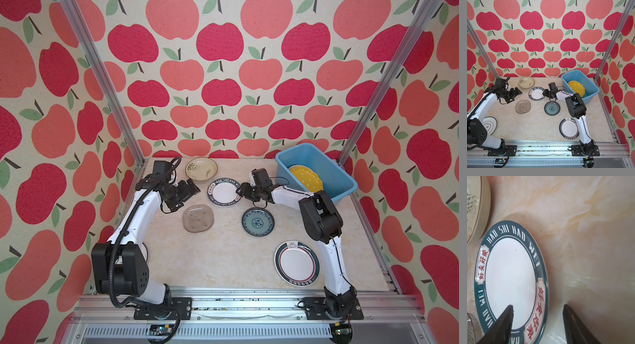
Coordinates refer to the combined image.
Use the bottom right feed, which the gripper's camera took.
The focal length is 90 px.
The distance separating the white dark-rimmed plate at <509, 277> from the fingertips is 73 mm.
